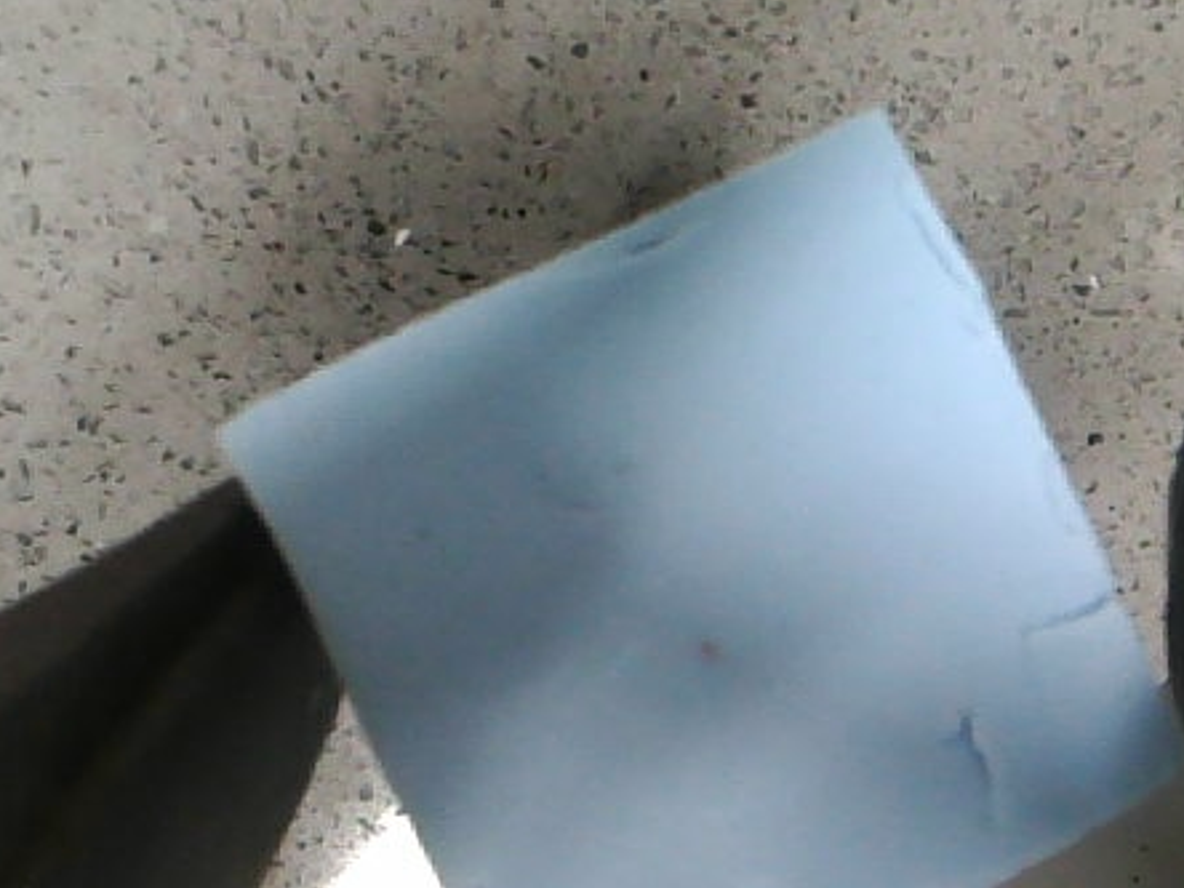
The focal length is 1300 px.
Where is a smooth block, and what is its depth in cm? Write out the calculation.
Position in the image: (694, 556)
Endpoints: (385, 767), (1049, 443)
Size in the image = √((1049 − 385)² + (767 − 443)²) = 739 px
True size ≈ 5.5 cm
Depth = focal length × true size ÷ size in the image = 1300 × 5.5 ÷ 739 = 9.7 cm
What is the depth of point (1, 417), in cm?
20.9
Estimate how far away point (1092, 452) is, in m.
0.228
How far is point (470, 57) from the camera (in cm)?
21.9
